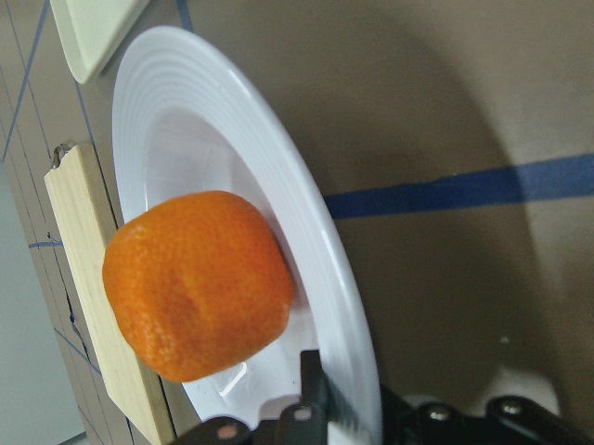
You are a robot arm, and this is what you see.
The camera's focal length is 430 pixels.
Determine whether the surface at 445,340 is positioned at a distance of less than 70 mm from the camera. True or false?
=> false
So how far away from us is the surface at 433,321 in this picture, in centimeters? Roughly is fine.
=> ~14 cm
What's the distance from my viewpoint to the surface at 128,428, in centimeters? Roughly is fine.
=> ~65 cm
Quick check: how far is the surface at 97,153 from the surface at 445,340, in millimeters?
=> ~372 mm
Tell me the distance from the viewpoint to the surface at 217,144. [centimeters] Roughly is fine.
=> ~19 cm
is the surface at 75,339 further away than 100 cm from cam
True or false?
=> false
